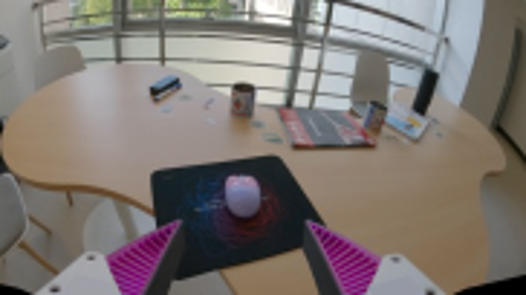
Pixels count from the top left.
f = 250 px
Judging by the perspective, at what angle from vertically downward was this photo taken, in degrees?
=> 54°
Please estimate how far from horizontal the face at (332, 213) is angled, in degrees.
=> 0°
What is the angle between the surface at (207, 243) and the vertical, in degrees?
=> 89°
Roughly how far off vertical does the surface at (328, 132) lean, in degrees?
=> 89°
